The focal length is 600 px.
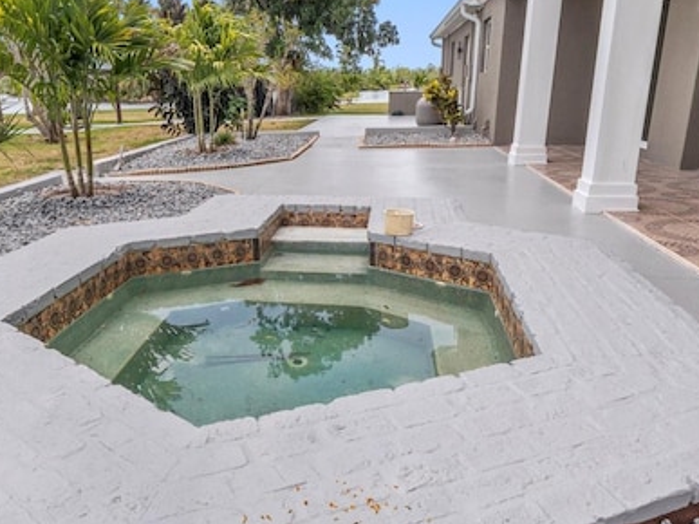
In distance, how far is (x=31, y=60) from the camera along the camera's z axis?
549 cm

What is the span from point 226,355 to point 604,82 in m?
4.28

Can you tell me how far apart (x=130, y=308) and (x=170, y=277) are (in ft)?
1.78

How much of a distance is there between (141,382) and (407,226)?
2.46m

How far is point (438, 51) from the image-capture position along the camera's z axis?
89.9 ft

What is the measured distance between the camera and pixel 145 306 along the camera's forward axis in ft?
14.4

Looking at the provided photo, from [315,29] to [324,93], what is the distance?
2.65 m

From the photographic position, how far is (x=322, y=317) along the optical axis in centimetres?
427

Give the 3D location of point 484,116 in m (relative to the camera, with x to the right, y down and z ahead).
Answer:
(2.75, -3.00, 12.68)

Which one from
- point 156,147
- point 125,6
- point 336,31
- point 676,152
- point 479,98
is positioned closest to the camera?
point 125,6

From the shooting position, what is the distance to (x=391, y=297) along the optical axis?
15.2ft

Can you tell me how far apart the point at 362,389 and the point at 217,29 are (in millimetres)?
7351

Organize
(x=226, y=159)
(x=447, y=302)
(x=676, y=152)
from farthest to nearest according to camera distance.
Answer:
(x=226, y=159), (x=676, y=152), (x=447, y=302)

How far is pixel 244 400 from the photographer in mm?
3111

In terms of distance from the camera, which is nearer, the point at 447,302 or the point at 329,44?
the point at 447,302

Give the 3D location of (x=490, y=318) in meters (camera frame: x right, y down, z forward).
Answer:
(0.94, 0.39, 4.16)

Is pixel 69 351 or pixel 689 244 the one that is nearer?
pixel 69 351

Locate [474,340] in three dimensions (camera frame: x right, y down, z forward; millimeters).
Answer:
(781, 502, 3914)

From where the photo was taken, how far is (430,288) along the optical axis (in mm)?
4715

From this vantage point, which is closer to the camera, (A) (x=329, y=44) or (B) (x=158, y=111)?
(B) (x=158, y=111)

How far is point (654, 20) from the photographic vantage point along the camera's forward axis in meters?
5.52

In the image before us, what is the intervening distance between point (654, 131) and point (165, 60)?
21.7ft

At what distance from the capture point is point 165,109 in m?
12.6
